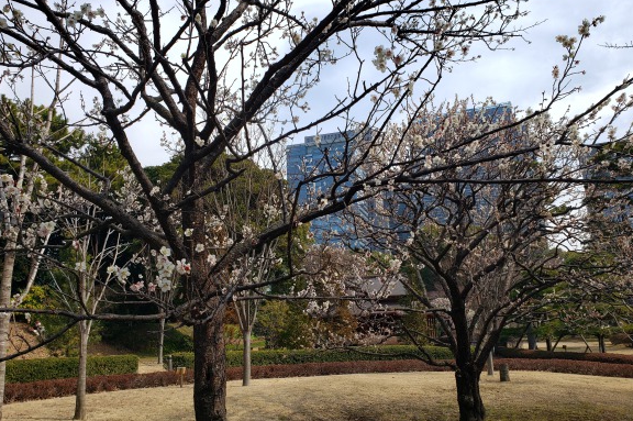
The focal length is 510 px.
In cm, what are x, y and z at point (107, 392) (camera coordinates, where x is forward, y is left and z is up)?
(1429, 595, -518)

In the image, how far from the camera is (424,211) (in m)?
7.69

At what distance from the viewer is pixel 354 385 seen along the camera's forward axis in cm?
1473

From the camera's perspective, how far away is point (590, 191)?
28.5ft

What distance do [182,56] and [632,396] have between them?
46.5 ft

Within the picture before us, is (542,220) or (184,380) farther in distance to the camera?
(184,380)

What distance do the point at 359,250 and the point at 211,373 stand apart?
19.6 ft

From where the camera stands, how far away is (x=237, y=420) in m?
9.98

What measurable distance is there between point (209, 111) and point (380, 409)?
31.1 feet

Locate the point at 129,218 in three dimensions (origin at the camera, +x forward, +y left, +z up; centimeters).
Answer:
(440, 164, -7)

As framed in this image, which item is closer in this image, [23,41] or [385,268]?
[23,41]

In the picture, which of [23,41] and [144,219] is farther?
[144,219]

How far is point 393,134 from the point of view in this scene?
1126 cm

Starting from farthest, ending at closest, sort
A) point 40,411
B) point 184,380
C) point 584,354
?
point 584,354 > point 184,380 > point 40,411

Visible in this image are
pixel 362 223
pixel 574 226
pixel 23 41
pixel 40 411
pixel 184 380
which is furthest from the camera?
pixel 184 380

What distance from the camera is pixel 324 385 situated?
14.8 meters

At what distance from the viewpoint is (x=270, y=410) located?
11.1 metres

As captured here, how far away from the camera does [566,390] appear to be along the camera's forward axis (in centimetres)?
1376

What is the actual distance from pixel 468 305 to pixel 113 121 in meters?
15.0

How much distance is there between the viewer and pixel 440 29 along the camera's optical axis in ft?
13.2

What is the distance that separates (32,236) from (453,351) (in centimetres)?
664

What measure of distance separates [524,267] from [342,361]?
15.2 m

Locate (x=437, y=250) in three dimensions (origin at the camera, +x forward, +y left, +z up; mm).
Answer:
(9909, -2357, -769)
